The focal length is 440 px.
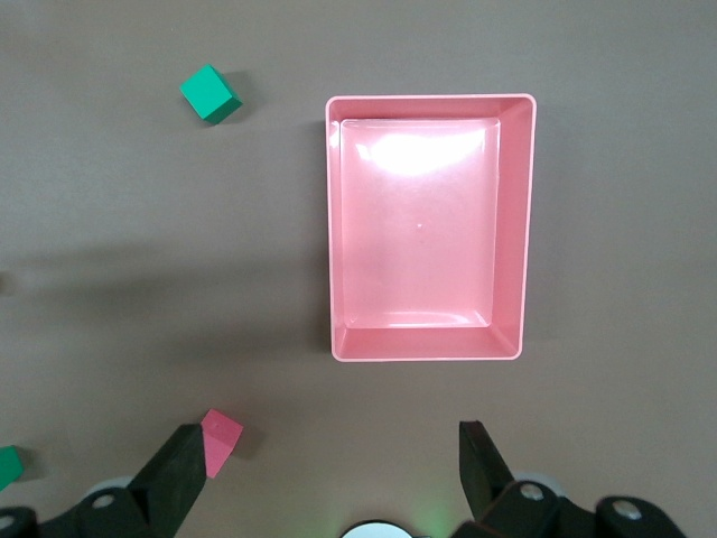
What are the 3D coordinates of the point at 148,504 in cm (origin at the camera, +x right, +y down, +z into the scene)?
(-5.6, 6.1, 11.3)

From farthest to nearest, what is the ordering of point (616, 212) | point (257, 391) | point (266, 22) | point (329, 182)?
point (257, 391), point (616, 212), point (266, 22), point (329, 182)

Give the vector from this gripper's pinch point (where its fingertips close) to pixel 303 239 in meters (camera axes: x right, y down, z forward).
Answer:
(-0.073, -0.105, 0.460)

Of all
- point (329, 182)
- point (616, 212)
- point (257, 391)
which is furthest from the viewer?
point (257, 391)

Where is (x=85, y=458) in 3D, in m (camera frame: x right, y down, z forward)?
(-0.452, 0.309, 0.704)

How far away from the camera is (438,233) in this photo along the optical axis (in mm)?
619

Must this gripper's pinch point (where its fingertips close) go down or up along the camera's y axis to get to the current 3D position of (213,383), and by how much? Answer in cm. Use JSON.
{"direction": "down", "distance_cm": 11.6}

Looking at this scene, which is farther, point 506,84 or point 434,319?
point 434,319

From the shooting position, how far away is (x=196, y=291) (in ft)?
2.108

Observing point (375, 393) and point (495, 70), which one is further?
point (375, 393)

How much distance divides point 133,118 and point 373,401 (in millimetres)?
537

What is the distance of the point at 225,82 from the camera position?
22.87 inches

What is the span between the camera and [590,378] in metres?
0.660

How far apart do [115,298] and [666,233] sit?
809 millimetres

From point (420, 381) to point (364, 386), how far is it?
0.283 ft

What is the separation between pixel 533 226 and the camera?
0.614m

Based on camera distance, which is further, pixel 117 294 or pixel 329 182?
pixel 117 294

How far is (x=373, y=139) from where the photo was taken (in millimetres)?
594

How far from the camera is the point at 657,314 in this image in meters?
0.637

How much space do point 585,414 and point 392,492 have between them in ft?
1.088

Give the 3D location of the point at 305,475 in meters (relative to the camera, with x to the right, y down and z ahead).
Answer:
(-0.091, 0.334, 0.703)

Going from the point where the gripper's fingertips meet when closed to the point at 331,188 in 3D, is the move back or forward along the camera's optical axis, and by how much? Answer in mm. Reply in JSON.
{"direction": "forward", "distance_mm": 350}

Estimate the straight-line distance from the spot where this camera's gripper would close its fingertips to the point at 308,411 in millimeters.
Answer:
545

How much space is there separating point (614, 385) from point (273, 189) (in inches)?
23.26

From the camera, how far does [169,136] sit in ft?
1.959

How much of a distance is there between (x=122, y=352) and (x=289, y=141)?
0.412 meters

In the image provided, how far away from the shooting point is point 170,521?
0.400 ft
